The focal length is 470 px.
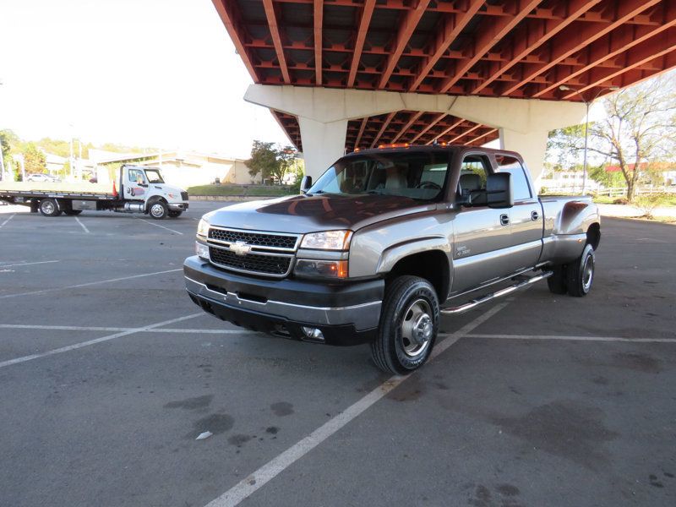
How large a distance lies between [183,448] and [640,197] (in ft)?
102

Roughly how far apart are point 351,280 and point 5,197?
24.9 metres

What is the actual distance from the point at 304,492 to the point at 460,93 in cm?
2391

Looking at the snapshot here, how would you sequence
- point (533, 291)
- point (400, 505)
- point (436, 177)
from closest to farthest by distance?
point (400, 505), point (436, 177), point (533, 291)

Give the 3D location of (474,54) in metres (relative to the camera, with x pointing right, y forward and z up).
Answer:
(4.97, 17.02, 7.25)

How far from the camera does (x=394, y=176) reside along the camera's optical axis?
4.78 meters

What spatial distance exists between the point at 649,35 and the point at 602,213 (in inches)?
631

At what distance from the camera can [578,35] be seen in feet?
51.8

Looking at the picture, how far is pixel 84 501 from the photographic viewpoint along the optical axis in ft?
7.91

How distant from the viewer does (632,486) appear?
2.59 m

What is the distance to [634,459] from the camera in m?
2.85

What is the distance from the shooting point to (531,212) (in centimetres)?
559

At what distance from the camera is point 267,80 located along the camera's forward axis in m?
22.3

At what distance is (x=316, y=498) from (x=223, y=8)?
46.7ft

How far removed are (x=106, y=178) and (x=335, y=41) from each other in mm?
27811

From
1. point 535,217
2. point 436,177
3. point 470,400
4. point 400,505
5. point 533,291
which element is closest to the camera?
point 400,505

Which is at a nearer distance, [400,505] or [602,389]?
[400,505]

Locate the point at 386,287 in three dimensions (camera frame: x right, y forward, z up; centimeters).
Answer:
(39, 377, -28)

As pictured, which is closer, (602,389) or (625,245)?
(602,389)

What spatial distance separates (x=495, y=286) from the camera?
5.34 m

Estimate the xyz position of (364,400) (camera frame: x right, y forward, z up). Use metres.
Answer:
(0.20, 3.58, -1.13)

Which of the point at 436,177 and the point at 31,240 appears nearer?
the point at 436,177

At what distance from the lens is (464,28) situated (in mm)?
15578
